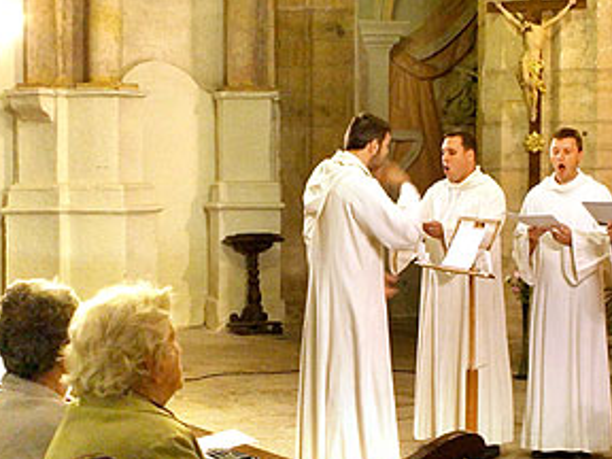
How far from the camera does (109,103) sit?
44.6 feet

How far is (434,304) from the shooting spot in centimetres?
882

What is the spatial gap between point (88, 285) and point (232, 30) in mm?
2712

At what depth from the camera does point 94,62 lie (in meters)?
13.6

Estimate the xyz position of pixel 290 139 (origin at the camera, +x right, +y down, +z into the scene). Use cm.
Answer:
(-15, -83, 1498)

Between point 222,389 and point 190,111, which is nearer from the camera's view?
point 222,389

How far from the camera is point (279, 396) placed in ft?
36.0

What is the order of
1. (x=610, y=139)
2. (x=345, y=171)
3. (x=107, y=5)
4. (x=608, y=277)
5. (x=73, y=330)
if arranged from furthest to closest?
(x=107, y=5) > (x=610, y=139) > (x=608, y=277) > (x=345, y=171) > (x=73, y=330)

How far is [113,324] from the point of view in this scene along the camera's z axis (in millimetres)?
3613

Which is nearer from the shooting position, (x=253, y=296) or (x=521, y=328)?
(x=521, y=328)

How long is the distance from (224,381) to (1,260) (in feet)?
10.2

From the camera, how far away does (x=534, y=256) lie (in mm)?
8889

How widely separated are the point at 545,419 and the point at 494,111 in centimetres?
314

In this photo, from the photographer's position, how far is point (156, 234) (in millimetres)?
14283

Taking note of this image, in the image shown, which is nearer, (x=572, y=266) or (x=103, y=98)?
(x=572, y=266)

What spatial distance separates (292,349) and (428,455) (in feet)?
31.7

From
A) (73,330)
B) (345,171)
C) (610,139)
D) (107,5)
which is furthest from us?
(107,5)

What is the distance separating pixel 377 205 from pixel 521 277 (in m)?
1.99

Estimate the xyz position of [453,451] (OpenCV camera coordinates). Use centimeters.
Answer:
(33, 49, 368)

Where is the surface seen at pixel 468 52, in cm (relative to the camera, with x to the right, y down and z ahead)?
(153, -168, 1547)

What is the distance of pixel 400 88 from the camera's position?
1559cm

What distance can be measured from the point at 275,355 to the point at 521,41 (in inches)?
132

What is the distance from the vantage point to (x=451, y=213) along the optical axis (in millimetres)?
8763
